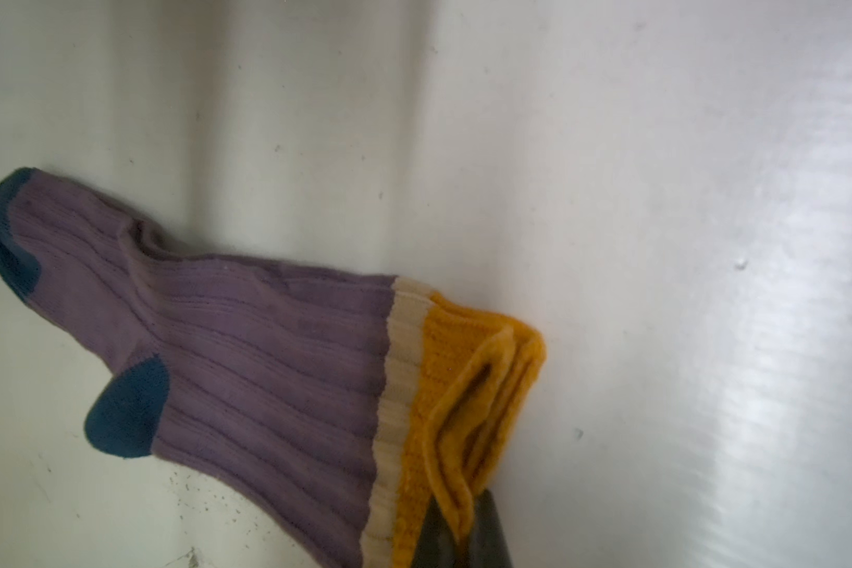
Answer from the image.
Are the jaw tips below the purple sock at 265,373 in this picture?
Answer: Yes.
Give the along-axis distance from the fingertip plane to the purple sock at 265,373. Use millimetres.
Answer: The purple sock at 265,373 is 46 mm ahead.
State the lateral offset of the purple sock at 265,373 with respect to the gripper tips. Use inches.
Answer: My estimate is 2.8 in left.
